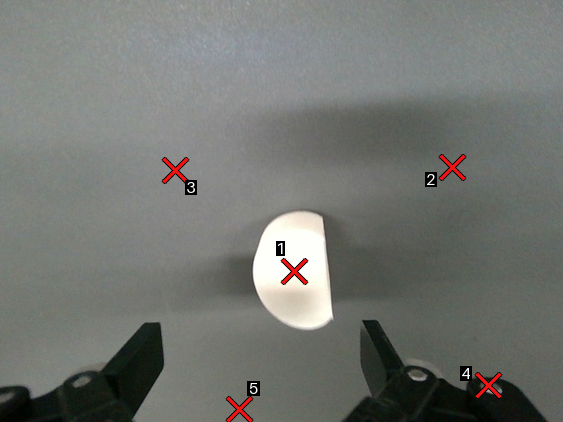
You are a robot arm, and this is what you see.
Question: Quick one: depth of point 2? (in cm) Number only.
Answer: 19.0

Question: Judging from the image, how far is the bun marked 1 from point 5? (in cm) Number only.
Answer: 15.3

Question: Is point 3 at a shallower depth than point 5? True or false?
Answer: True

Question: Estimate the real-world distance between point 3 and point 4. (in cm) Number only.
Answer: 17.7

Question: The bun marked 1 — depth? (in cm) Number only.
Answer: 19.1

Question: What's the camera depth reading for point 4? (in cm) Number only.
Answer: 9.8

